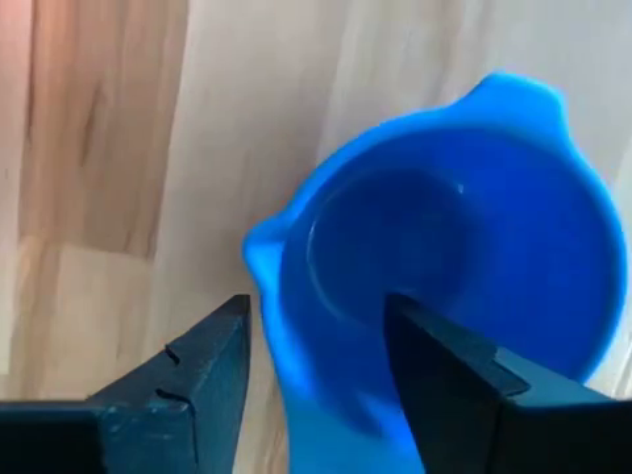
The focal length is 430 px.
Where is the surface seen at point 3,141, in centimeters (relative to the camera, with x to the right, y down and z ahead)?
(-9.4, -2.9, 12.0)

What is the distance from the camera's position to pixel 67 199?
0.12 m

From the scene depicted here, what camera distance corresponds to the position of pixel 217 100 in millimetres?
123

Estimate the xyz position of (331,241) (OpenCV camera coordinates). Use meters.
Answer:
(0.004, 0.001, 0.132)

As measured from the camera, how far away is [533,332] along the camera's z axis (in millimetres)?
109

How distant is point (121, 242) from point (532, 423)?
11.7 centimetres

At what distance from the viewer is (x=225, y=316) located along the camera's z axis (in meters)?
0.09

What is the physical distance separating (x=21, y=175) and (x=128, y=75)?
0.149ft

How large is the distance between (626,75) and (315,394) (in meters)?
0.13

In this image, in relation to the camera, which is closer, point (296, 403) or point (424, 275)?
point (296, 403)

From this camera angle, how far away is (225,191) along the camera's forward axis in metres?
0.13

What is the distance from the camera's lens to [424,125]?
0.279 feet

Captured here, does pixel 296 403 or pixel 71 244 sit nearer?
pixel 296 403

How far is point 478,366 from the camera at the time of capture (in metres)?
0.07

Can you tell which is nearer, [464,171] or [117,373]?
[464,171]

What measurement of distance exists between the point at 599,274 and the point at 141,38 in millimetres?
130

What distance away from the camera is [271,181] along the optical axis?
0.13m

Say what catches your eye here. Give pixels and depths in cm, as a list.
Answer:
- blue cup (472, 250): 13.0 cm
